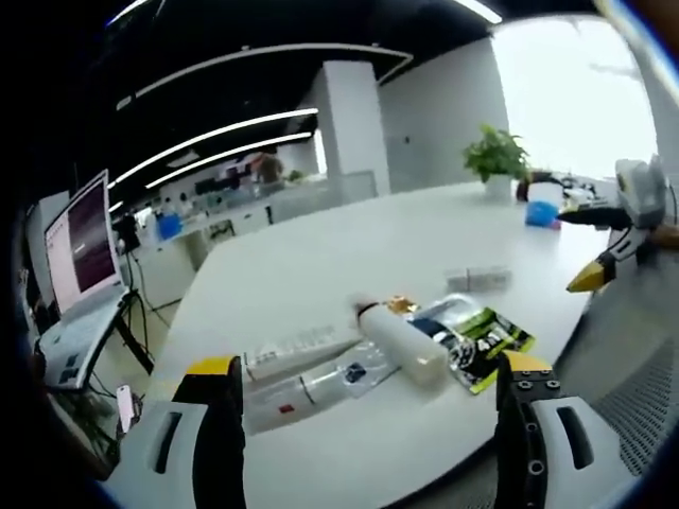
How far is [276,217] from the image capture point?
48.12 inches

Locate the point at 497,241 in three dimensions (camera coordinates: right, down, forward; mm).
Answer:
(347, -52, 505)

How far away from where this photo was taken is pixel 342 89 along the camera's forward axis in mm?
2169

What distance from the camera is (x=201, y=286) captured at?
525 mm

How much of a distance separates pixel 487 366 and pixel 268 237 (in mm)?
875

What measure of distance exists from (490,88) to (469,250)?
7.879ft

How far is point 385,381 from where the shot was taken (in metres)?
0.22

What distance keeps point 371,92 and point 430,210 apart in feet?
8.11

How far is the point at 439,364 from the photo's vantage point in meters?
0.20

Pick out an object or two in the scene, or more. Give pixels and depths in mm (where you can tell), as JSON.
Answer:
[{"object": "long white tube", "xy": [292, 350], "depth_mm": 255}, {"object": "dark green sachet", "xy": [483, 331], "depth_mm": 254}, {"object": "small white tube", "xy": [475, 279], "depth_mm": 335}, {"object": "laptop", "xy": [74, 276]}, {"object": "white bottle", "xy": [401, 339], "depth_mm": 232}, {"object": "small gold packet", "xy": [400, 305], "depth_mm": 345}]

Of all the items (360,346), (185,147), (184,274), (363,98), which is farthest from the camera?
(185,147)

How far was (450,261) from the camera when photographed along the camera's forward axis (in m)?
0.45

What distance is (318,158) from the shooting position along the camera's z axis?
4.88 meters

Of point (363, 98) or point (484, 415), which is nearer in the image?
point (484, 415)

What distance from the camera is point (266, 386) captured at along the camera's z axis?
0.23 meters

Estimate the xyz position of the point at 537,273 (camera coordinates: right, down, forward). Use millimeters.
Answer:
(345, 23, 345)

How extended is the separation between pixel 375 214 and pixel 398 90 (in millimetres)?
2940

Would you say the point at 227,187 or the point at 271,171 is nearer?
the point at 271,171
